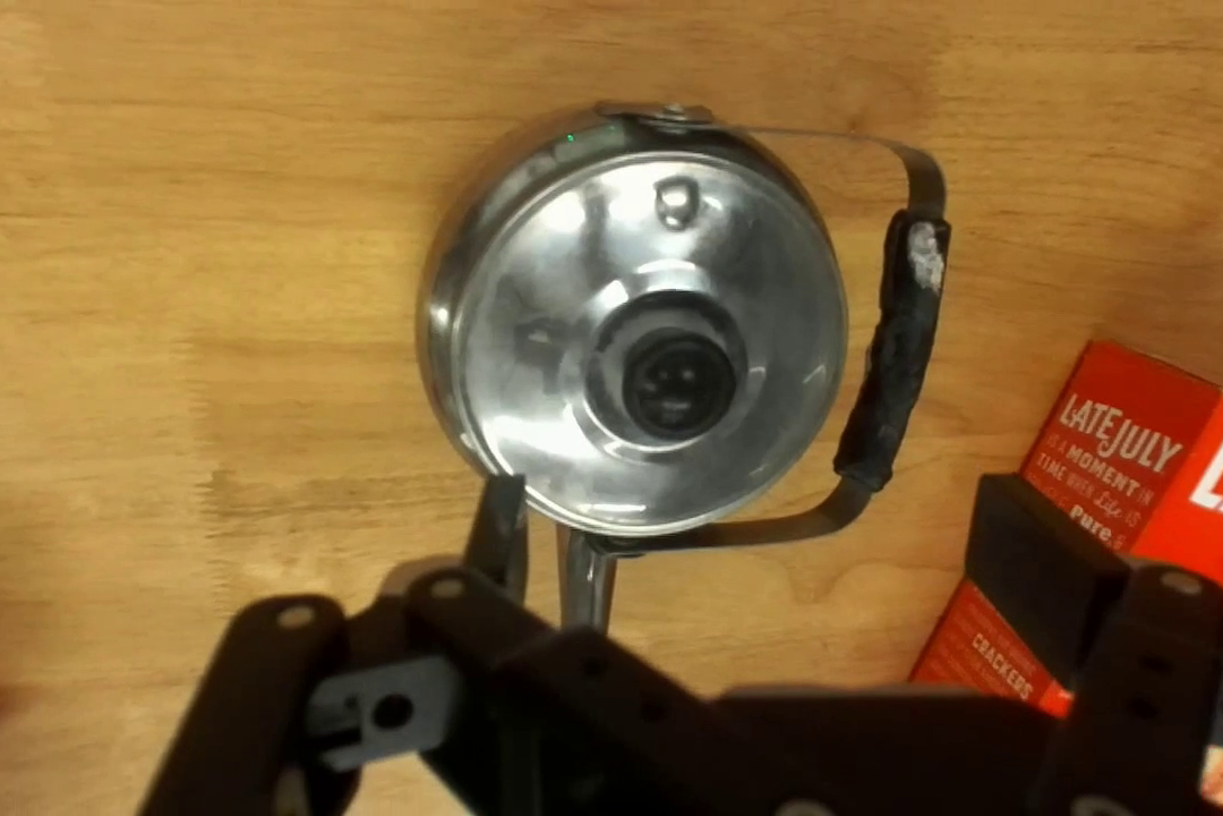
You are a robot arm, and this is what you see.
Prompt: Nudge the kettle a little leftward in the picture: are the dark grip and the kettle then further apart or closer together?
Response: further apart

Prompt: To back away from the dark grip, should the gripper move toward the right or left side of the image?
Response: left

